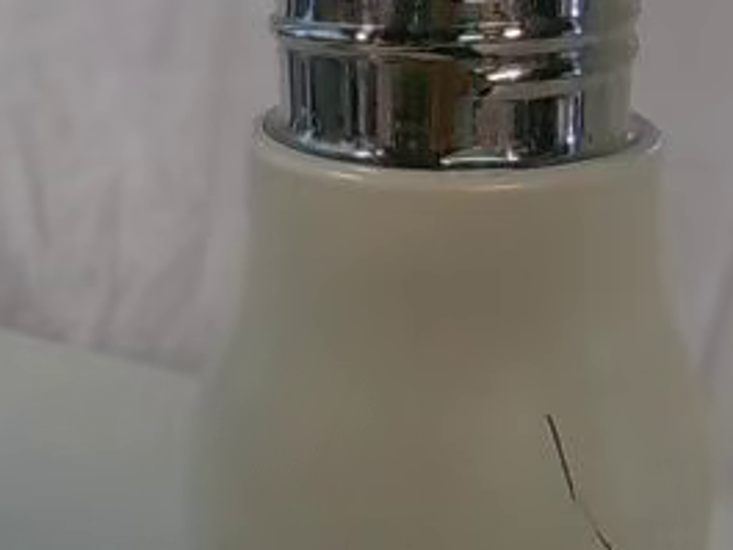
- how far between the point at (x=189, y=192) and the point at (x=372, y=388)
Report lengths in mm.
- 498 mm
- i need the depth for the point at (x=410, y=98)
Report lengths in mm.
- 109 mm
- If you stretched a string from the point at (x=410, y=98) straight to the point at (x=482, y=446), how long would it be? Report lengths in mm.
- 37 mm
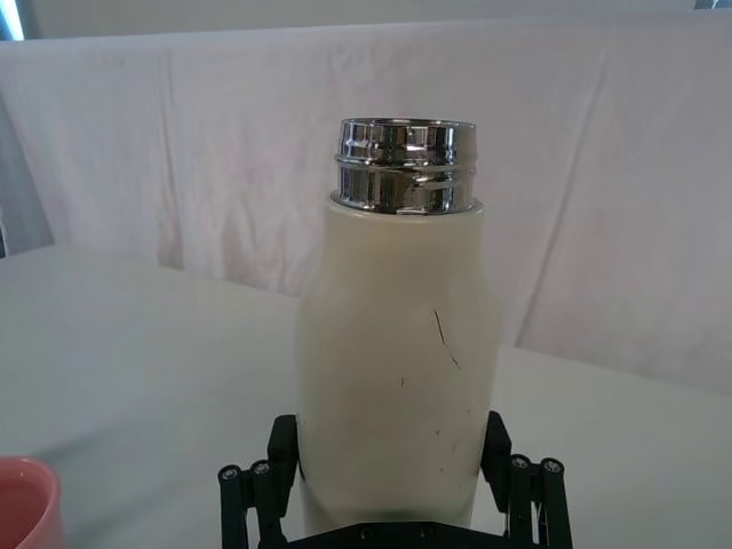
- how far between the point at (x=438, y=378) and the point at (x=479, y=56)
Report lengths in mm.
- 410 mm
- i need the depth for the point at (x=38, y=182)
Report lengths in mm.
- 806 mm
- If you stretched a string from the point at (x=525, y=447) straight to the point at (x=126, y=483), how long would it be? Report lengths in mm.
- 272 mm
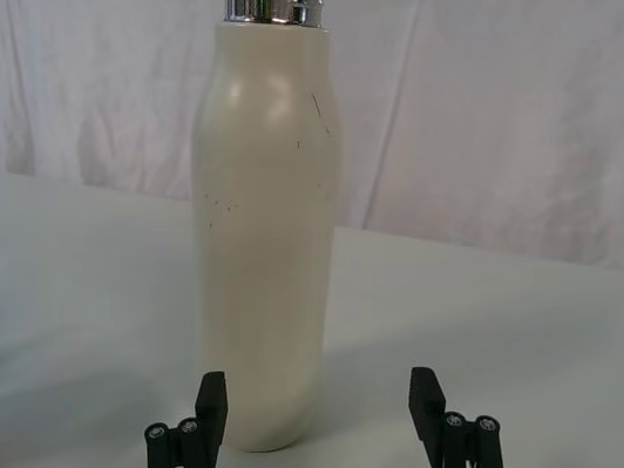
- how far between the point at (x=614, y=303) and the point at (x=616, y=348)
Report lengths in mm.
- 82 mm
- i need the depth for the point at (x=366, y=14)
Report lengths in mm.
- 503 mm
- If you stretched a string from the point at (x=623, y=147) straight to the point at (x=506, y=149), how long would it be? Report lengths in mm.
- 116 mm
